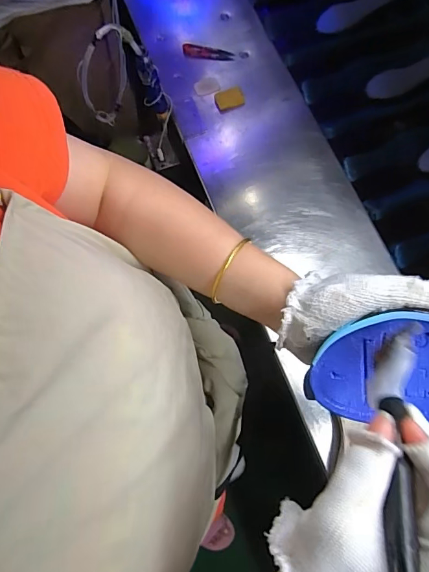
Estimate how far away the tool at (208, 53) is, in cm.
78.4
